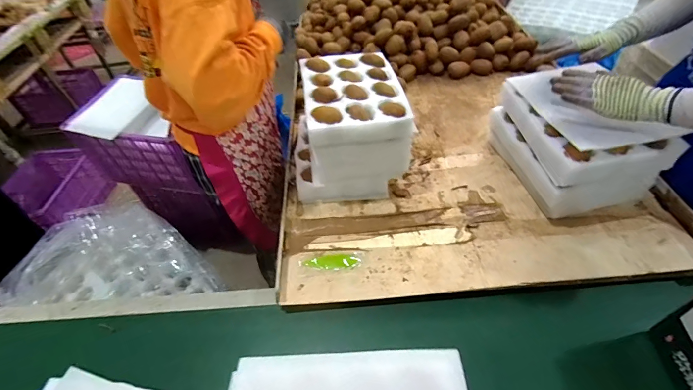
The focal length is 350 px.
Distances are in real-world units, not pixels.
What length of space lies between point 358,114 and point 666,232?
653 millimetres

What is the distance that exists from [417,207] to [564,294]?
33.5 centimetres

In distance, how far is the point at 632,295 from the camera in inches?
26.28

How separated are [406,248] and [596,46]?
0.550 meters

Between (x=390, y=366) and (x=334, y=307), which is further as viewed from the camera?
(x=334, y=307)

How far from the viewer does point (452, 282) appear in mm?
692

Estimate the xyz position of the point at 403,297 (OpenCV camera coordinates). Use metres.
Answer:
(0.110, 0.198, 0.689)

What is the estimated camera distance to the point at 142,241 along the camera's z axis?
124.4cm

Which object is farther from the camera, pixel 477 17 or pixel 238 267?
pixel 238 267

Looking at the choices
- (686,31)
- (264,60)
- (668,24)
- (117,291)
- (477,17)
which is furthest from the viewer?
(117,291)

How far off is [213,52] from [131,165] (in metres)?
0.919

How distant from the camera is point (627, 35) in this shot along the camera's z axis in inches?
27.77

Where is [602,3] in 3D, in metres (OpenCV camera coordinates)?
(1.237, -0.926, 1.716)

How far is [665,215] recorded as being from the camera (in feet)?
2.410

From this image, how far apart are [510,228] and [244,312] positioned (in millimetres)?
579

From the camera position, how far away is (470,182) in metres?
0.852

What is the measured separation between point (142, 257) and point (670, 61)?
1788mm

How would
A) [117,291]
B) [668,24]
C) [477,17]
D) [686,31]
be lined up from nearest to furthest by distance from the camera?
[668,24] → [686,31] → [477,17] → [117,291]

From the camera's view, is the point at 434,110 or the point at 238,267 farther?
the point at 238,267

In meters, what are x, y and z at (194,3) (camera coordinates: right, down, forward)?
(-0.239, -0.301, 0.556)

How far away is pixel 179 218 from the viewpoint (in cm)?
155.1

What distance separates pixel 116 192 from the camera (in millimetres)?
1923

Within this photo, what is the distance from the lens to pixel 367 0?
4.200ft
